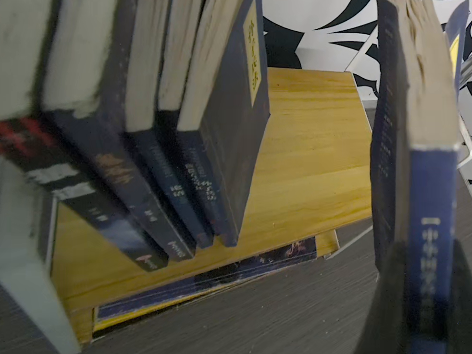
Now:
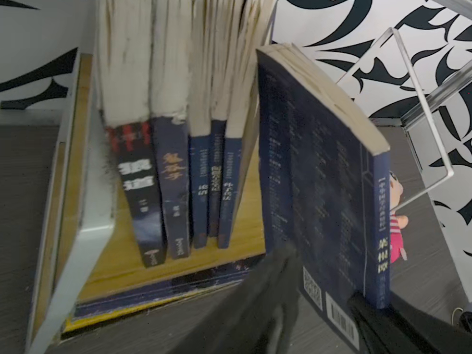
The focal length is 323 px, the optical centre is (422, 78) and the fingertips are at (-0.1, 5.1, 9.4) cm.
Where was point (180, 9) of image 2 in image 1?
out of view
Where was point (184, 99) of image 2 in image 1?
[94, 86]
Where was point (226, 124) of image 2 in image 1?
[179, 115]
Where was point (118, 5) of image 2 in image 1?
out of view
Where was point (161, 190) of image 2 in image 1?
[118, 196]
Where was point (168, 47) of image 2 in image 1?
[78, 24]
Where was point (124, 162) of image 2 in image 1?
[33, 169]
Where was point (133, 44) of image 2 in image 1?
[22, 21]
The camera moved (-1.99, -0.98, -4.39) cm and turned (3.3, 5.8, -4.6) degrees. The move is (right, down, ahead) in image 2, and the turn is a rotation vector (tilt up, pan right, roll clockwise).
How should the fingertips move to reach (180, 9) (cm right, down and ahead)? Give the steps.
Same point in image 1: out of view, so can't triangulate
Estimated depth ≈ 17.0 cm
Right of the camera ≈ -12.8 cm
Down from the camera ≈ -3.4 cm
Offset = (right, down, depth) − fingertips = (-12.8, -3.4, 17.0) − (-0.1, 5.1, 9.4) = (-12.7, -8.5, 7.6) cm
Is that point where the fingertips would close? no
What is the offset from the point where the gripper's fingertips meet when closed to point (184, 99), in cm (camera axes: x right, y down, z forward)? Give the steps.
Same point in image 1: (94, 86)
Lens distortion: small
Corrected for the turn = (94, 86) rotated by (-3.3, -5.8, 4.6) degrees = (19, 76)
Parallax in x = 19 − 184 = -165 px
Pixels from centre = 19 − 422 = -403 px
Depth = (focal length × move right − pixels from centre × move ahead) ÷ parallax = (323 × (-1.99) − (-403) × (-4.39)) ÷ (-165) = (-642.77 − 1769.17) ÷ (-165) = -2411.94 ÷ (-165) = 14.6 cm
Right of the camera = (x − centre x) × depth ÷ focal length = (184 − 422) × 14.6 ÷ 323 = -10.8 cm
Down from the camera = (y − centre y) × depth ÷ focal length = (99 − 78) × 14.6 ÷ 323 = 0.9 cm
Offset = (right, down, depth) − fingertips = (-10.8, 0.9, 14.6) − (-0.1, 5.1, 9.4) = (-10.7, -4.2, 5.2) cm
Is that point where the fingertips would close? no
